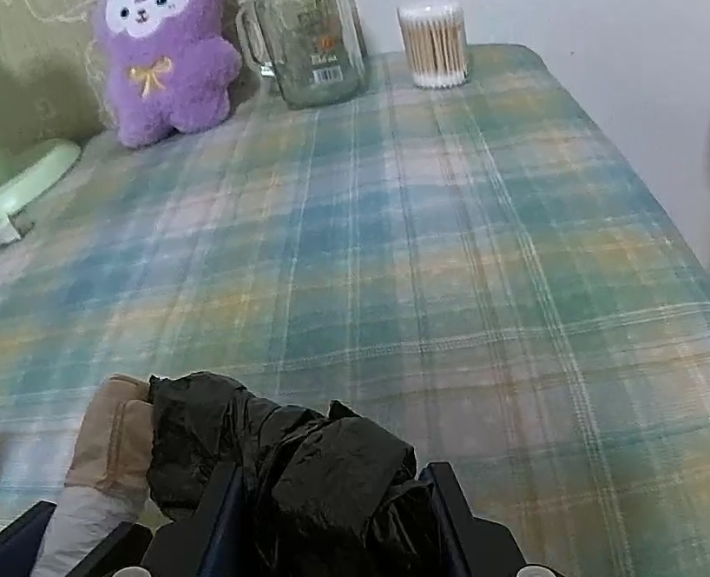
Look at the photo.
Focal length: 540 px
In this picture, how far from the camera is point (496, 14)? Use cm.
50.0 cm
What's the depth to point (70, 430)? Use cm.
22.4 cm
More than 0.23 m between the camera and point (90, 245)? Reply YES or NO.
YES
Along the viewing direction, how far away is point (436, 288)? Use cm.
24.5 cm
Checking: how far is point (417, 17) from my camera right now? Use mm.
405 mm
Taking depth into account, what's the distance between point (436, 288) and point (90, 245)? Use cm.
25.9 cm
